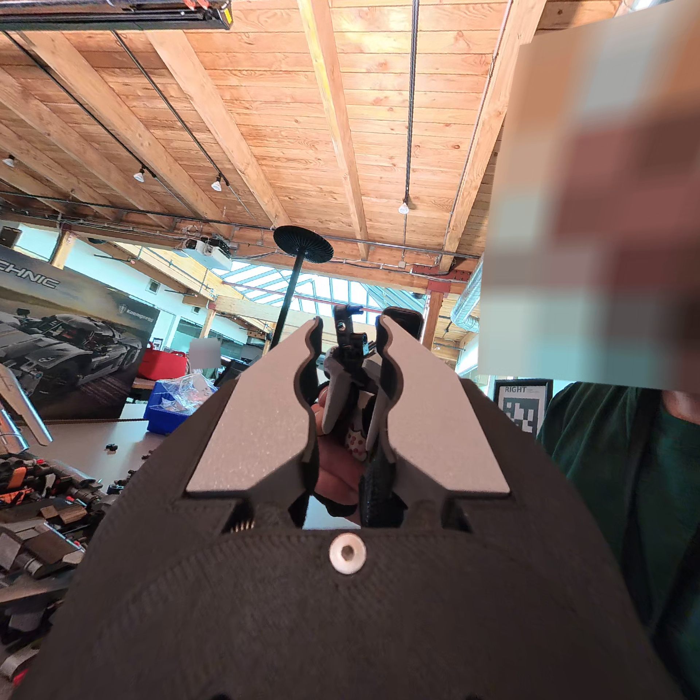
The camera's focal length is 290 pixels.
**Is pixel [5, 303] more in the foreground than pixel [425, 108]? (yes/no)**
yes

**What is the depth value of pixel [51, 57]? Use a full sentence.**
Seen from the camera, pixel [51, 57] lies at a depth of 252 centimeters.

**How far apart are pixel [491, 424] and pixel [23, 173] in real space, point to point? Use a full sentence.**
The straight-line distance between pixel [491, 424] and pixel [23, 173] is 766 centimeters.

